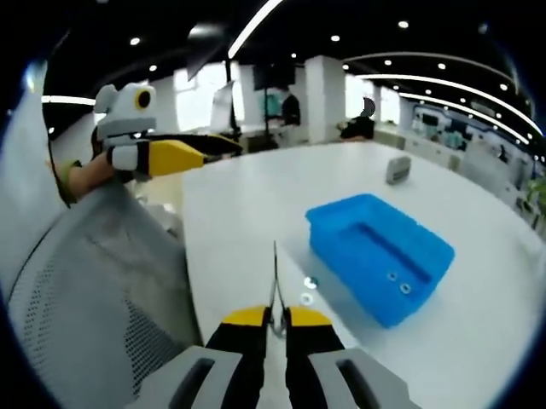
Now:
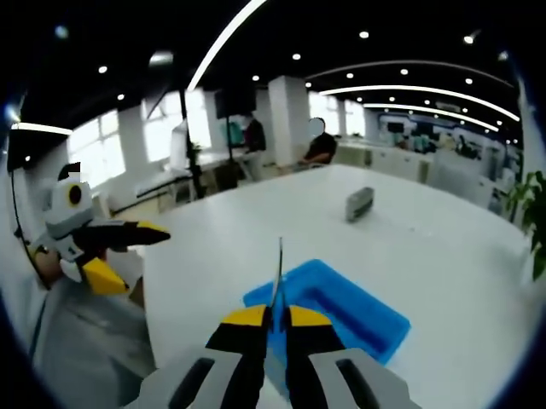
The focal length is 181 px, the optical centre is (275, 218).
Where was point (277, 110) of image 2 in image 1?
[314, 88]
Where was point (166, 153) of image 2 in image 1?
[199, 122]
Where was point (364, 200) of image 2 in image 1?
[403, 166]
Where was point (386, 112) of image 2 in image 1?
[422, 103]
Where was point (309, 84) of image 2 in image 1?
[346, 67]
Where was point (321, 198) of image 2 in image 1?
[360, 163]
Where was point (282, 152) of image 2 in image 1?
[317, 130]
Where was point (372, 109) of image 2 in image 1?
[408, 99]
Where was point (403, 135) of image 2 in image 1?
[437, 129]
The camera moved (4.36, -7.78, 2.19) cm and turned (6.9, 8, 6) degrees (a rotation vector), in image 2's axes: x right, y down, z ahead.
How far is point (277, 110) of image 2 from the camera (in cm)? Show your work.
In image 1: (314, 88)
Lens distortion: too large to triangulate
Depth by eye: about 341.8 cm
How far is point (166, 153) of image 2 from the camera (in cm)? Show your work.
In image 1: (199, 122)
Lens distortion: too large to triangulate
Depth by eye: about 310.0 cm
